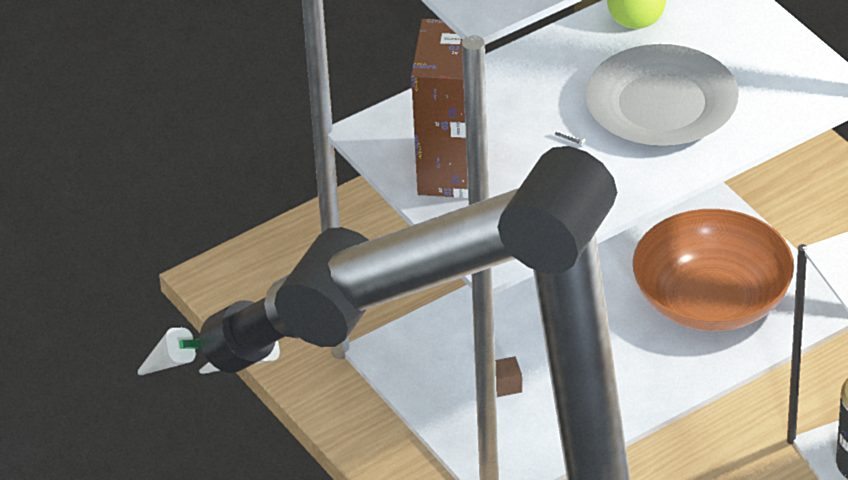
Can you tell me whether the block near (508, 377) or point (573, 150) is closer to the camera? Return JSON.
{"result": "point (573, 150)"}
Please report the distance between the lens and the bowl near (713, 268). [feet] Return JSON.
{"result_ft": 11.8}
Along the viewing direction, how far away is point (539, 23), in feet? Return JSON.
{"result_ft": 17.2}
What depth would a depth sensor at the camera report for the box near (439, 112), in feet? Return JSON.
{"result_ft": 10.4}
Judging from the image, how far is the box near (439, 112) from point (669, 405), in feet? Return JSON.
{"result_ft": 1.6}
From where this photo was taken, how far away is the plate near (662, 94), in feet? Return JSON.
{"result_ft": 10.9}
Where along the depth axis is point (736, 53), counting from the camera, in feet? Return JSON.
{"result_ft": 11.1}
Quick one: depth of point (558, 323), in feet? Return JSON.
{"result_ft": 9.3}
